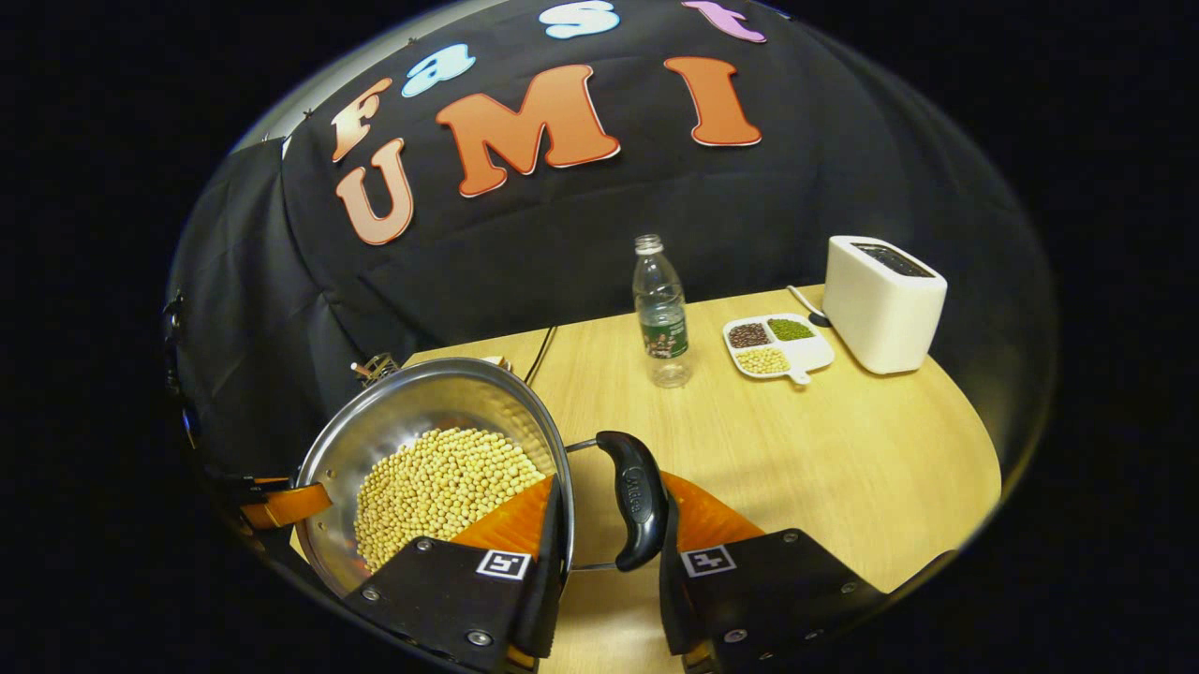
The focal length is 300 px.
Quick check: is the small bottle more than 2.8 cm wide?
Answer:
Yes.
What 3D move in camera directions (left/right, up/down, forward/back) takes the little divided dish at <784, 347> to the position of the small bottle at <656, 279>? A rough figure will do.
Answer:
Left 21 cm, up 9 cm, back 5 cm.
